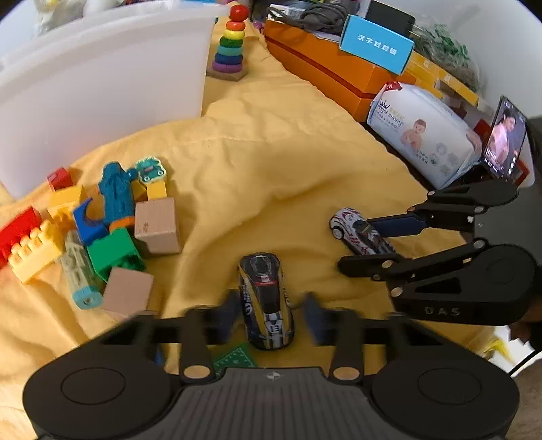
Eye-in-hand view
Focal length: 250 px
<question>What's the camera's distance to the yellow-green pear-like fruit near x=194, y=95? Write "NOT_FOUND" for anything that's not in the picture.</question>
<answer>NOT_FOUND</answer>
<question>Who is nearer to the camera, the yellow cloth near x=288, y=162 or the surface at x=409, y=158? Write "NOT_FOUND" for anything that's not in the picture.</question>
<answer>the yellow cloth near x=288, y=162</answer>
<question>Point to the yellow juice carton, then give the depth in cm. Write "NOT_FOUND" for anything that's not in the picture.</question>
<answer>NOT_FOUND</answer>
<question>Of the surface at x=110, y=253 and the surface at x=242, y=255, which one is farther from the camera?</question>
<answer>the surface at x=242, y=255</answer>
